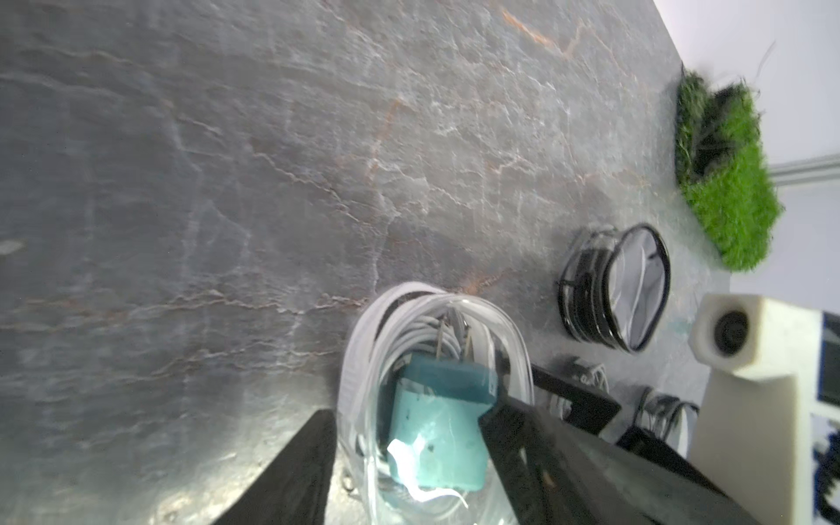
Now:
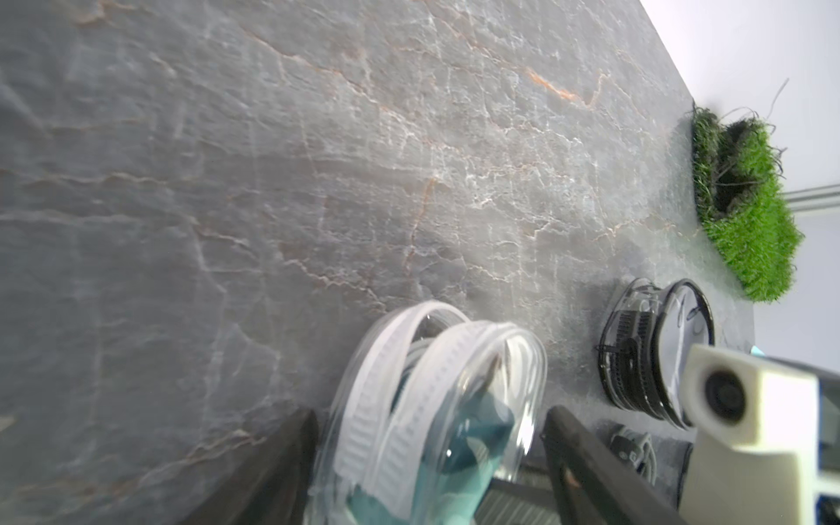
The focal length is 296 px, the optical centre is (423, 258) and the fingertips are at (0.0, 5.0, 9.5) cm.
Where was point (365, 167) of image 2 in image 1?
[331, 80]
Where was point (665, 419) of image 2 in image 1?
[616, 347]
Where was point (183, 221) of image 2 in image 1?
[160, 103]
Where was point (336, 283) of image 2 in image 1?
[302, 180]
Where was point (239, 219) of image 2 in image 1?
[211, 109]
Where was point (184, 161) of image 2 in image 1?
[160, 50]
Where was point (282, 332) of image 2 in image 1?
[251, 214]
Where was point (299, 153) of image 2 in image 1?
[267, 58]
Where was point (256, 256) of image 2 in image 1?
[227, 145]
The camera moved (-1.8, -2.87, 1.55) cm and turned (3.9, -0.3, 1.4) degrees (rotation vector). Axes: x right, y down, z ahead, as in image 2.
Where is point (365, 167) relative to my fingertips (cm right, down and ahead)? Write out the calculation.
In image 1: (331, 80)
Lens distortion: small, but non-square pixels can throw off triangulation
Depth by eye ≈ 11.7 cm
Right of the camera ≈ -2.3 cm
Down from the camera ≈ -3.4 cm
Offset = (right, down, depth) - fingertips = (-2.3, -3.4, 11.7) - (0.0, 5.0, 9.5) = (-2.3, -8.4, 2.2) cm
Between the fingers? no
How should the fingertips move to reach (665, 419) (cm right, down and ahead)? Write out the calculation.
In image 1: (616, 347)
Lens distortion: small
With the camera's turn undone = (616, 347) rotated by (-3.9, 0.3, -1.4) degrees = (625, 365)
Shift in y = 365 - 419 = -54 px
Pixels from centre = 365 - 258 = 107 px
Depth = (focal length * move down - pixels from centre * move ahead) / shift = (296 * (-2.87) - 107 * 1.55) / (-54) = (-849.52 - 165.85) / (-54) = -1015.37 / (-54) = 18.8 cm
Right of the camera ≈ 15.4 cm
Down from the camera ≈ 9.5 cm
Offset = (right, down, depth) - fingertips = (15.4, 9.5, 18.8) - (0.0, 5.0, 9.5) = (15.4, 4.5, 9.3) cm
Between the fingers? no
